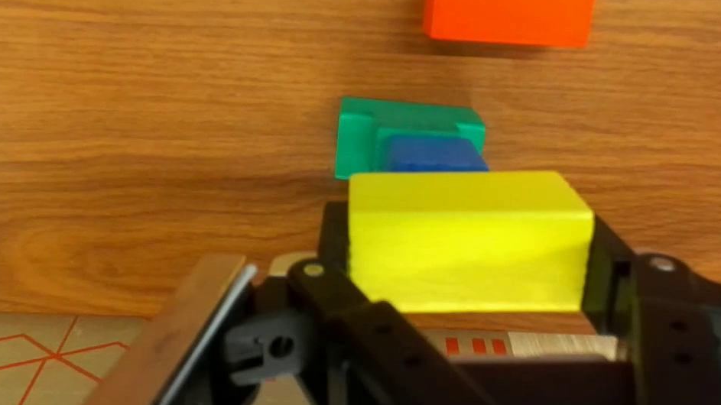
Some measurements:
1. Figure out the length of the yellow block located at (470,241). Report lengths in cm. Round it. Return JSON.
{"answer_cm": 6}
2. I need the width of the yellow block located at (470,241). Report lengths in cm. Round it. Return JSON.
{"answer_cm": 4}
3. So how far away from us is the yellow block located at (470,241) in this picture, in cm? Round it. Return JSON.
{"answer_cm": 14}
